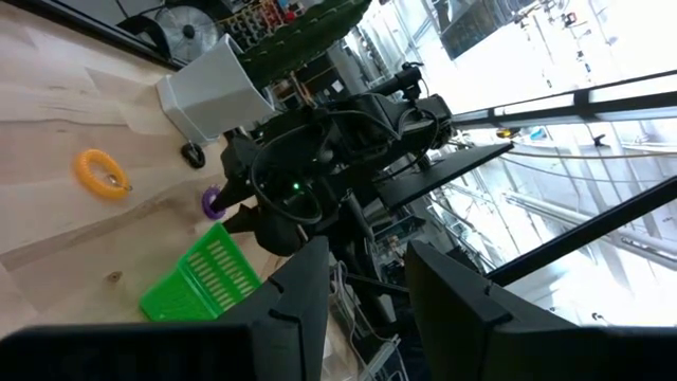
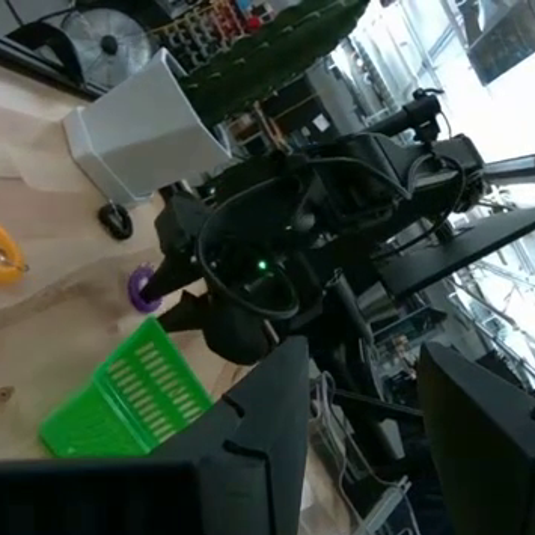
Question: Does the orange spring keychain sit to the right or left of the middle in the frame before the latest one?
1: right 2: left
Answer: 2: left

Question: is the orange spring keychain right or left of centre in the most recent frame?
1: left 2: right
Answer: 1: left

